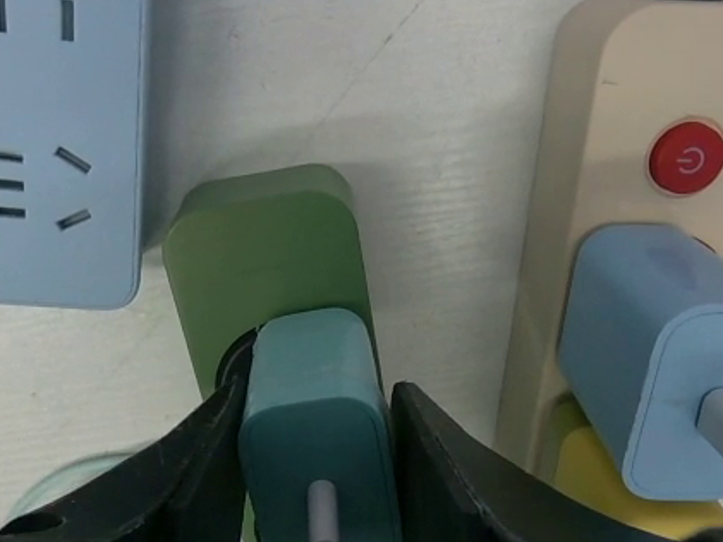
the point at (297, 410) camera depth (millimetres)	120
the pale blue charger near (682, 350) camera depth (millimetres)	119
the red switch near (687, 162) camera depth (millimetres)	151
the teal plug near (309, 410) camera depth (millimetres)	120
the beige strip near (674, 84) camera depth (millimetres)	146
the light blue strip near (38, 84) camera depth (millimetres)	137
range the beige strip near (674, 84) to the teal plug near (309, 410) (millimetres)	101
